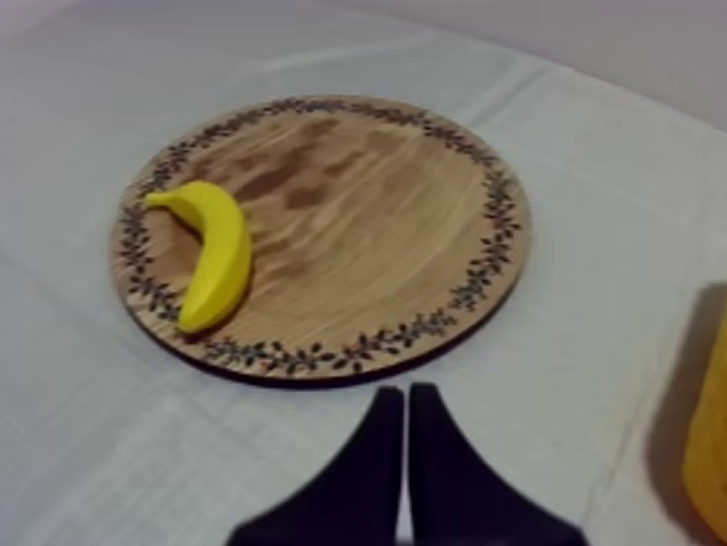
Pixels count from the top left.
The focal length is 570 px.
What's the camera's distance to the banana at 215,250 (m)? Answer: About 0.321m
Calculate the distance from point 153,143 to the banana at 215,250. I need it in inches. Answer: About 8.2in
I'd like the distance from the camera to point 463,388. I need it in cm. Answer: About 30.3cm
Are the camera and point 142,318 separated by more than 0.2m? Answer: Yep
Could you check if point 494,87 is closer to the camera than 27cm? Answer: Nope
